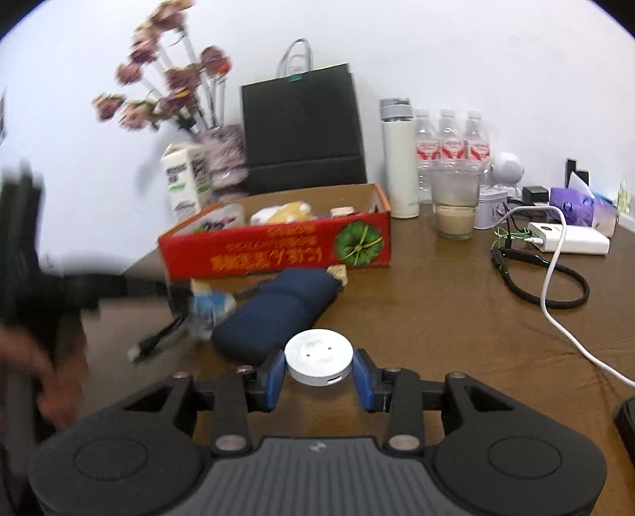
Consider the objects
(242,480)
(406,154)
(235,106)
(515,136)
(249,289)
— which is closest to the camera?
(242,480)

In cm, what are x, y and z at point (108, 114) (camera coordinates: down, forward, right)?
(-42.0, 49.0, -51.9)

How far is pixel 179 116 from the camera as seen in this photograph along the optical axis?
553 millimetres

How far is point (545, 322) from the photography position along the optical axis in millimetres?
219

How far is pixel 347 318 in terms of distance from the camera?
0.277 metres

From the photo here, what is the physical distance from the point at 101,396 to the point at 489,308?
383 mm

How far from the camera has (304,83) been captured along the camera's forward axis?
505mm

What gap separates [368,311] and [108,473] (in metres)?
0.260

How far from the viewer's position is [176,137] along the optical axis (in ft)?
2.309

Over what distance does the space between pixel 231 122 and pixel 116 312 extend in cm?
56.1

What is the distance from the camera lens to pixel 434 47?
47.9cm

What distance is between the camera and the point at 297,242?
0.354 m

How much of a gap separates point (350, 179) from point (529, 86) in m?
0.541

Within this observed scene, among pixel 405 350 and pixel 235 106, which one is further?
pixel 235 106

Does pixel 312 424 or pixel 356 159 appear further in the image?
pixel 356 159

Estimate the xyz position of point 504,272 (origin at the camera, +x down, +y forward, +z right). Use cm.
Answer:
(-1.6, 29.6, 21.5)

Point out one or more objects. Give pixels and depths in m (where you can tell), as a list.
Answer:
- glass cup [455,206]
- red cardboard box [278,248]: 0.362 m
- purple tissue box [576,205]
- milk carton [185,185]: 0.530 m
- dark blue pouch [278,310]: 0.249 m
- white power bank [568,238]

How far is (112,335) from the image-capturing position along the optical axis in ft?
0.978
